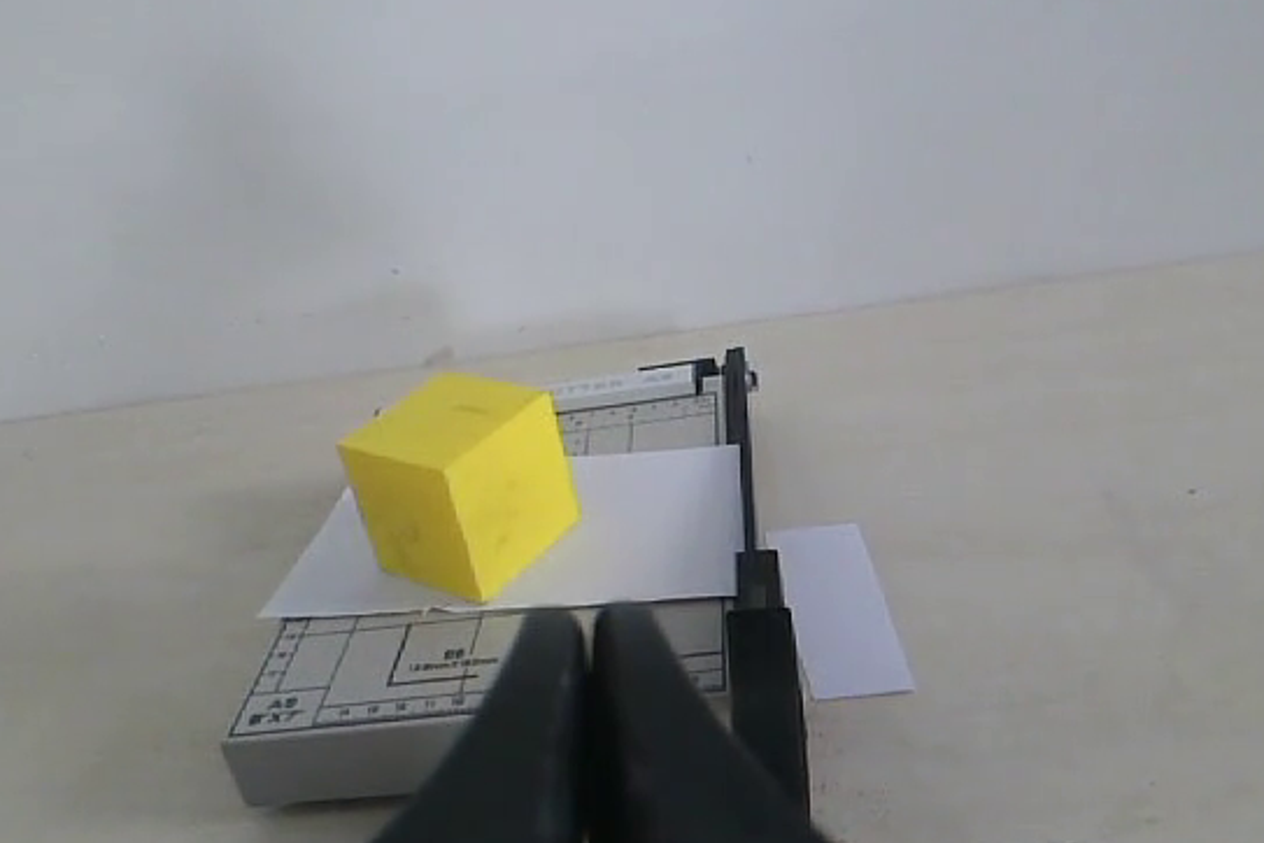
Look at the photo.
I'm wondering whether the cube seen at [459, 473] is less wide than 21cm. Yes
